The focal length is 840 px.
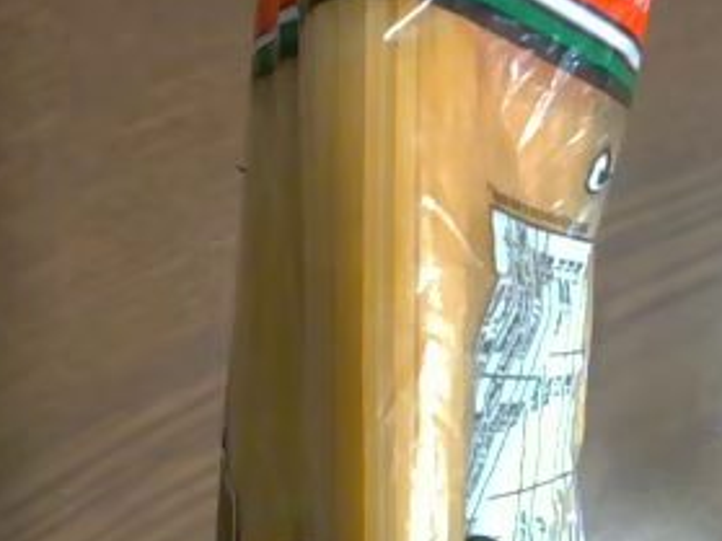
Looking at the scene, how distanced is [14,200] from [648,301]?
189mm

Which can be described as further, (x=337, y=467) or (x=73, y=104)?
(x=73, y=104)

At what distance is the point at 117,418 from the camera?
22.0 centimetres

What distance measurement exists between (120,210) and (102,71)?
37mm

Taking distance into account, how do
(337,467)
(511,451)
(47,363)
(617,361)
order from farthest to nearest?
1. (617,361)
2. (47,363)
3. (511,451)
4. (337,467)

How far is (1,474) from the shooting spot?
8.31 inches

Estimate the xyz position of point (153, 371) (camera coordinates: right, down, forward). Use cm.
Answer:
(-5.4, 2.7, 22.4)

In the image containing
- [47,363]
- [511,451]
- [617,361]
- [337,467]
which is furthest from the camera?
[617,361]

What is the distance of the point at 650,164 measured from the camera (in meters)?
0.272

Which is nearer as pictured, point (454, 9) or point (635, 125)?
point (454, 9)

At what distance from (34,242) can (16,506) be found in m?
0.066

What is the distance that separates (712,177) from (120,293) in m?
0.194

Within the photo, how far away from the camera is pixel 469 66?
84 millimetres

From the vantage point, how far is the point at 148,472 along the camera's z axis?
22.1 cm

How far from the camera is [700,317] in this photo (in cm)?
27.2

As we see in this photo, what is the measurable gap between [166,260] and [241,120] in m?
0.044

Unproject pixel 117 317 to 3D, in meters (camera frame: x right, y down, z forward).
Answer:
(-0.063, 0.012, 0.222)

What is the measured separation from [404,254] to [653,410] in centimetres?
21.4

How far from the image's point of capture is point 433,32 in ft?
0.262

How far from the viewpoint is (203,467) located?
0.224 m

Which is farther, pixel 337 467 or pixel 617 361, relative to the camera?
pixel 617 361

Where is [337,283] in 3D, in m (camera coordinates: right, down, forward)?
(-0.002, 0.001, 0.077)

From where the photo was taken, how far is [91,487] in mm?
217
